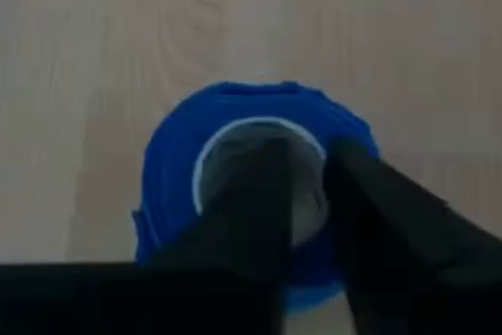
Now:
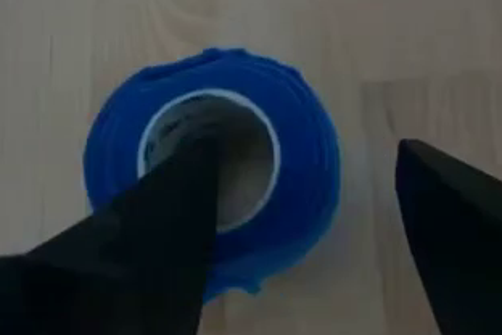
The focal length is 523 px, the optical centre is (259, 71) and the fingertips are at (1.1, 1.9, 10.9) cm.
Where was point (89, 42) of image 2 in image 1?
[89, 81]
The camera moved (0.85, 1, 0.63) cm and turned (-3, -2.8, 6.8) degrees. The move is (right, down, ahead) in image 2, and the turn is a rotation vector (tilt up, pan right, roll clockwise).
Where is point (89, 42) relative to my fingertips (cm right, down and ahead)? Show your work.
Same point in image 1: (89, 81)
Lens distortion: small
Without the rotation = (89, 81) rotated by (3, 2.8, -6.8) degrees = (118, 72)
Parallax in y = 72 - 42 = 30 px
Pixels from centre = 72 - 71 = 1 px
Depth = (focal length * move down - pixels from centre * move ahead) / parallax = (523 * 1 - 1 * 0.63) / 30 = (523 - 0.63) / 30 = 522.37 / 30 = 17.4 cm
Right of the camera = (x - centre x) * depth / focal length = (89 - 259) * 17.4 / 523 = -5.7 cm
Down from the camera = (y - centre y) * depth / focal length = (42 - 71) * 17.4 / 523 = -1.0 cm
From the fingertips = (right, down, depth) - fingertips = (-5.7, -1.0, 17.4) - (1.1, 1.9, 10.9) = (-6.8, -2.9, 6.5) cm
Between the fingers? no
